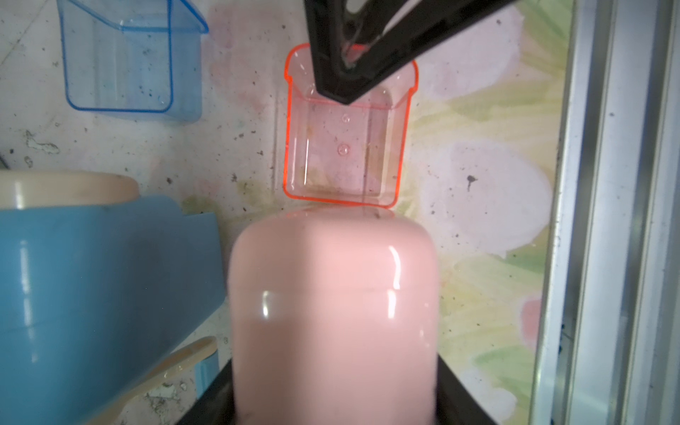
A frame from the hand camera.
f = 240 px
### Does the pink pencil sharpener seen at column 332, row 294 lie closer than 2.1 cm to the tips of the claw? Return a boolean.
false

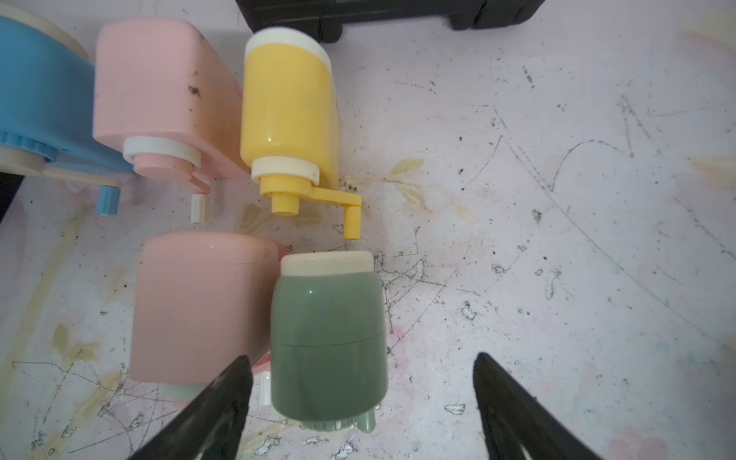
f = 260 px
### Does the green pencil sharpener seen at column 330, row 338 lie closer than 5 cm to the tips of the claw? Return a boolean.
true

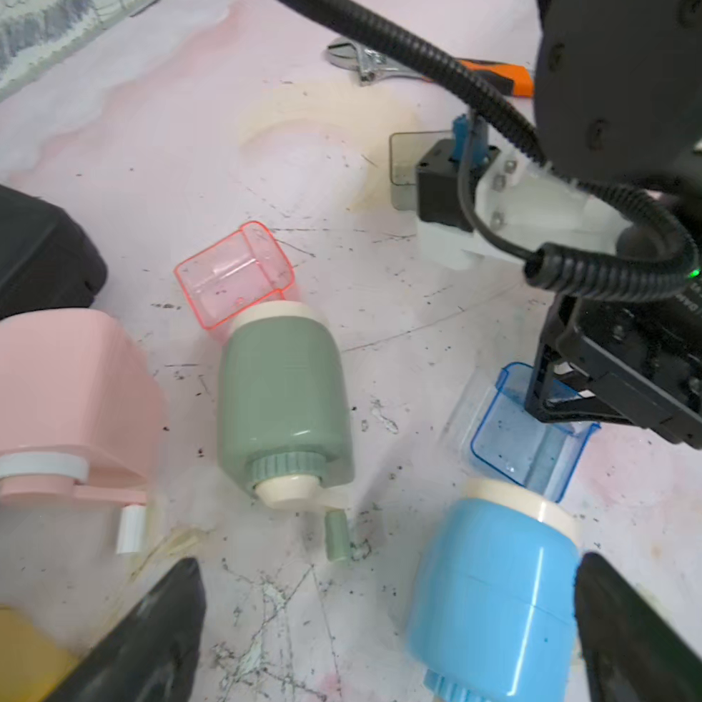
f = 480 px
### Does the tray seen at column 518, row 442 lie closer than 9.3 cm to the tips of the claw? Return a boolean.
false

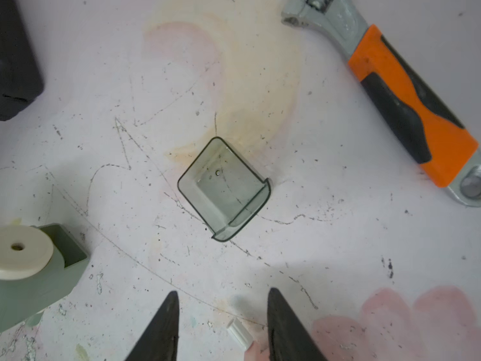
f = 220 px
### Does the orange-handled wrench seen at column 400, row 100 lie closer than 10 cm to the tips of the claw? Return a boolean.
false

